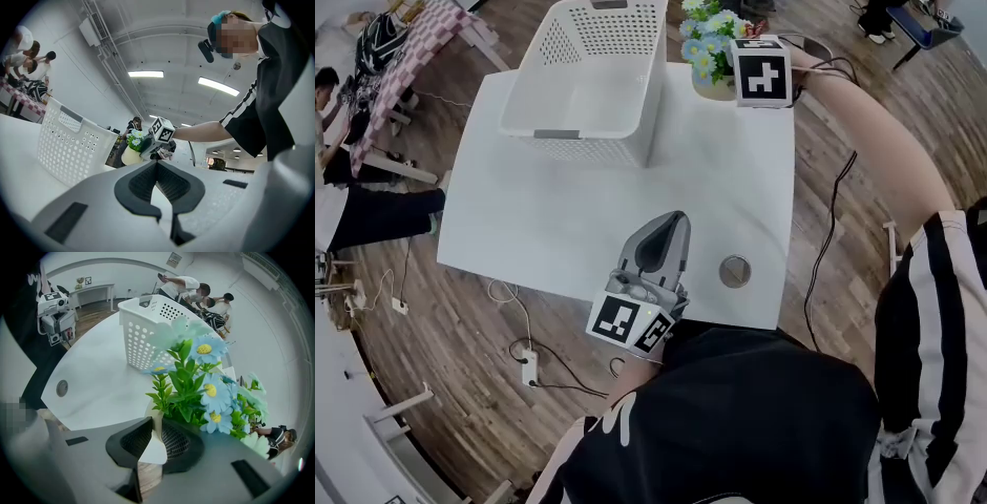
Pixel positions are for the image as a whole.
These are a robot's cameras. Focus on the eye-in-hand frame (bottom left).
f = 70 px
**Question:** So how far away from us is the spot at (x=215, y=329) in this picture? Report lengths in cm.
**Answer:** About 111.6 centimeters from the camera.

